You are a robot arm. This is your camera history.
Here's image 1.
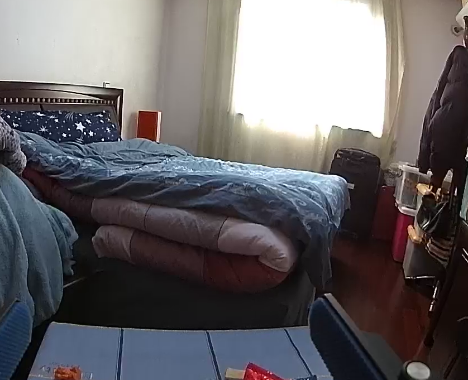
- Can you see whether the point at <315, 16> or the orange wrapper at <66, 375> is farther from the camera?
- The point at <315, 16>.
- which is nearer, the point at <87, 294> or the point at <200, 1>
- The point at <87, 294>.
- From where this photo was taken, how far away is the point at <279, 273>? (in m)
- About 0.74m.
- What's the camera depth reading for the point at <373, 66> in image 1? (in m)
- About 2.93m.
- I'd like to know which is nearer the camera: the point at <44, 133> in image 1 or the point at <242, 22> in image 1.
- The point at <44, 133> in image 1.
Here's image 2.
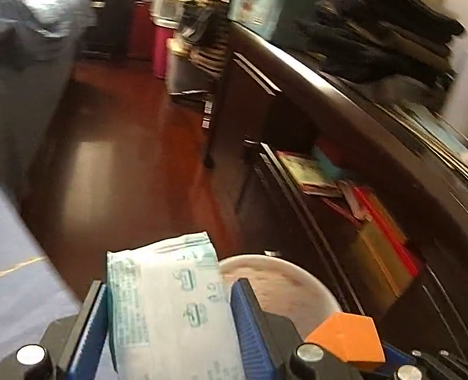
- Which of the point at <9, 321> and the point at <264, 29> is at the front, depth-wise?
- The point at <9, 321>.
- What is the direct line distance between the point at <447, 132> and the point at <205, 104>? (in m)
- About 1.55m.
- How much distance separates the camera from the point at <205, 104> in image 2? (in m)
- About 1.98m.
